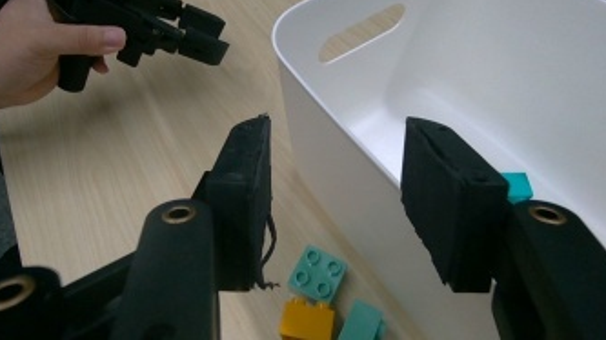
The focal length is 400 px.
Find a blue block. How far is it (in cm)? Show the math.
Location: (319, 271)
Edge pixels: (297, 265), (338, 285)
Size in the image = sqrt((338 - 297)^2 + (285 - 265)^2) = 46 px
Physical size: about 3.0 cm
Distance = focal length * physical size / size in the image = 400 * 3.0 / 46 = 26.1 cm
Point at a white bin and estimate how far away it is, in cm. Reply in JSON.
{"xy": [512, 59], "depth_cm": 29.8}
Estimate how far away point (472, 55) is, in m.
0.33
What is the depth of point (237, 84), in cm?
40.4
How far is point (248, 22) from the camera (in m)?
0.47
